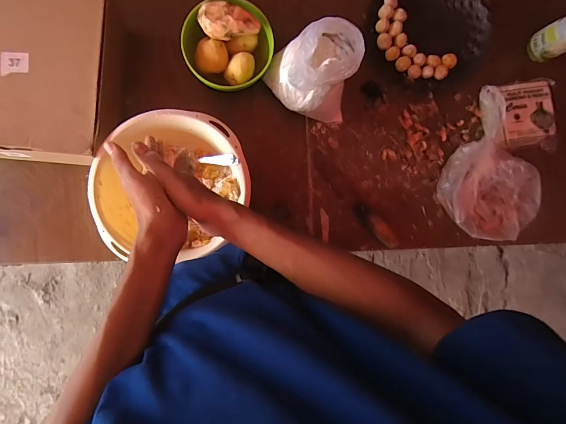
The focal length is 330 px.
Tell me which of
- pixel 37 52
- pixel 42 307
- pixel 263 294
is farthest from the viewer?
pixel 42 307

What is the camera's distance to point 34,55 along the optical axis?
0.496 meters

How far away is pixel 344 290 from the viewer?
335 mm

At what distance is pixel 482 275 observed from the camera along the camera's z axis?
1544 mm

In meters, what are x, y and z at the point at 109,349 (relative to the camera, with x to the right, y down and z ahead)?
(-0.165, 0.131, 0.301)

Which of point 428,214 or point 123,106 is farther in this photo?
point 428,214

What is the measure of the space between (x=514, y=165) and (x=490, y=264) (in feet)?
3.547

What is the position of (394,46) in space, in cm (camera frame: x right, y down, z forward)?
(21.0, -31.5, 66.2)

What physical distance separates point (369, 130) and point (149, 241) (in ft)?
1.620

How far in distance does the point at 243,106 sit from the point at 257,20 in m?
0.156

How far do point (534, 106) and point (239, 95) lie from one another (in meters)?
0.566

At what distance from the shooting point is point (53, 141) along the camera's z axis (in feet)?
1.613

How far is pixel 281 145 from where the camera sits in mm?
668

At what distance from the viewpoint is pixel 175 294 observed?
40.1 centimetres

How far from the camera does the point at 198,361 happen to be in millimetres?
264

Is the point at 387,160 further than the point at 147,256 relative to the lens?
Yes

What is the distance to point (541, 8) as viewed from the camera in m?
0.745

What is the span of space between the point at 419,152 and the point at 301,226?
280 mm

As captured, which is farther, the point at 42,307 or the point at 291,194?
the point at 42,307

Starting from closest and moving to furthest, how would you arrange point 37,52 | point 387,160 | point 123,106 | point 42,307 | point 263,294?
point 263,294, point 37,52, point 123,106, point 387,160, point 42,307

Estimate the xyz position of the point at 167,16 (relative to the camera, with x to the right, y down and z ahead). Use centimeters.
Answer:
(-21.9, -36.8, 62.4)

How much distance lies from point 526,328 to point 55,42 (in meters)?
0.674

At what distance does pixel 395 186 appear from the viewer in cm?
68.1
